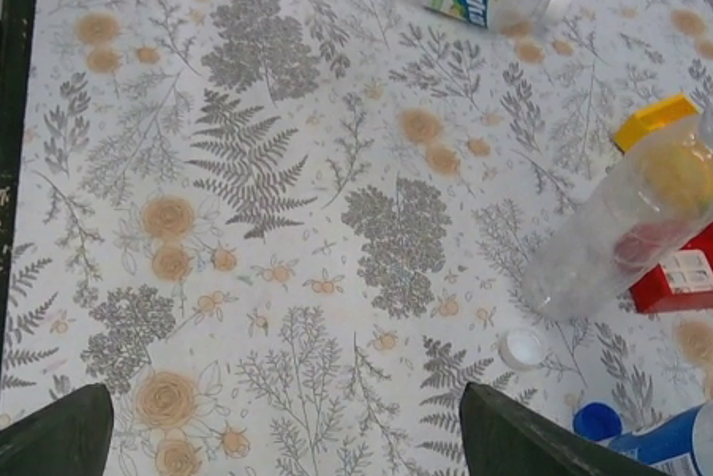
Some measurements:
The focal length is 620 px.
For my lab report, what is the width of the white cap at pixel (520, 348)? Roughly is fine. 3 centimeters.
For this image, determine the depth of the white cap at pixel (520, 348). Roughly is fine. 45 centimeters.
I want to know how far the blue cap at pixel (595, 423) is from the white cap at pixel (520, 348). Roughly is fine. 7 centimeters.
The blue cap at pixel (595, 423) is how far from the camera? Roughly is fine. 43 centimeters.
